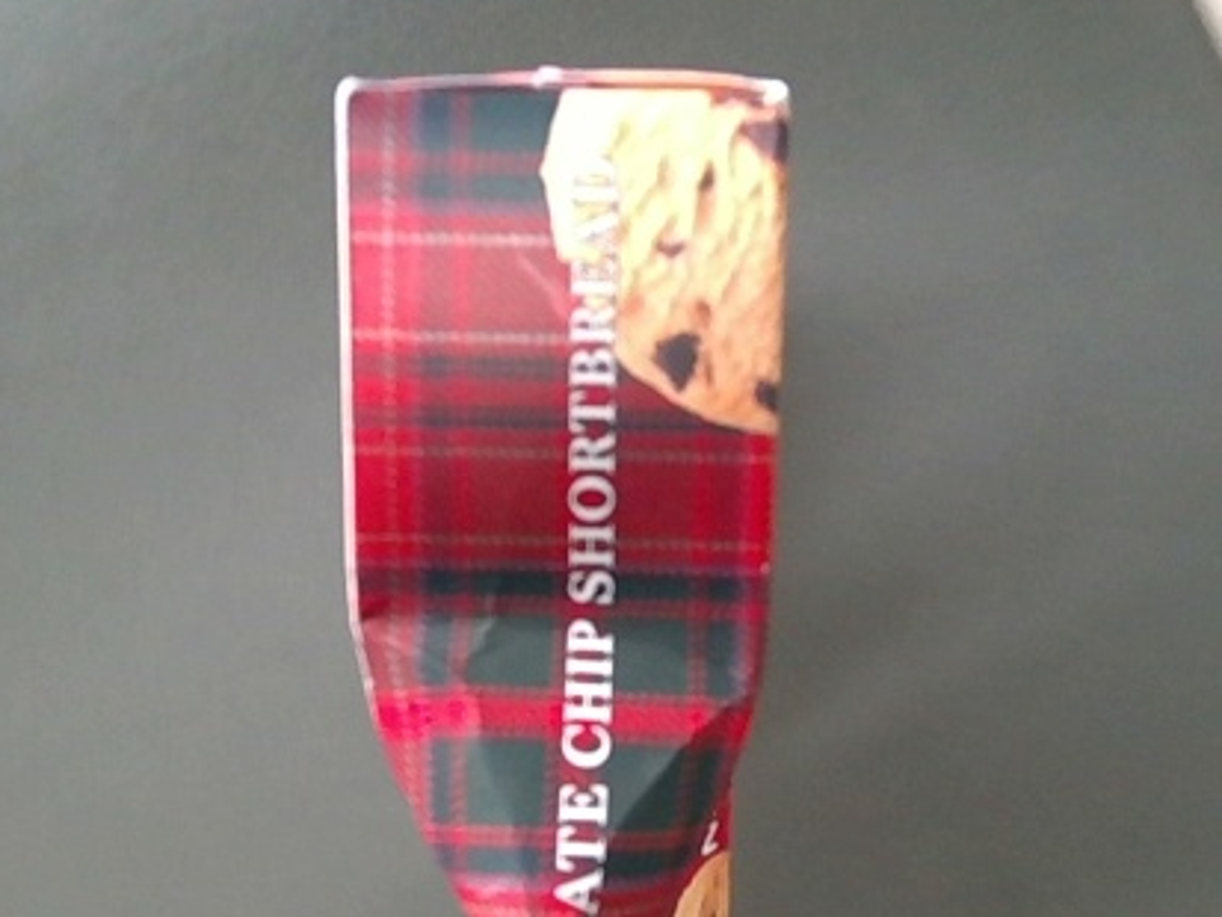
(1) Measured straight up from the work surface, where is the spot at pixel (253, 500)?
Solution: Around 0.0 centimetres.
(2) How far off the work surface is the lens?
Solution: Around 24.7 centimetres.
